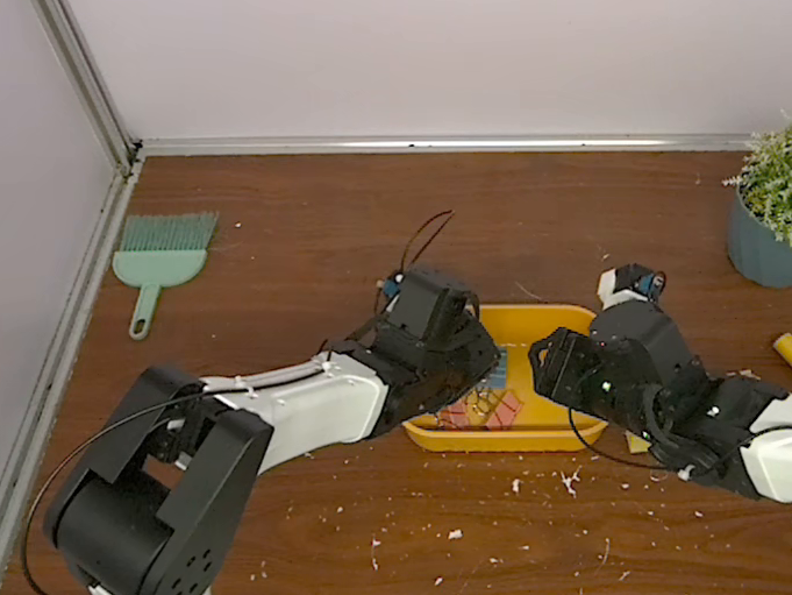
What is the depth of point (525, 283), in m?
1.079
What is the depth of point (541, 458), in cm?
93.2
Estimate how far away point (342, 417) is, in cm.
64.2
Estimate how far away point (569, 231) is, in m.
1.141
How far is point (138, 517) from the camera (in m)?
0.489
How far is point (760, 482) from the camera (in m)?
0.597
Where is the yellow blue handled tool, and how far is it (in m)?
(787, 346), 0.999 m
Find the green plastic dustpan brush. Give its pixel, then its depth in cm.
(157, 250), 112.2 cm
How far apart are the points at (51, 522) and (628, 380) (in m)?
0.410
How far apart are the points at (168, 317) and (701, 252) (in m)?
0.697
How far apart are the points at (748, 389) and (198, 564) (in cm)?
40.4
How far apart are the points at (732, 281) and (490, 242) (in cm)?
31.7
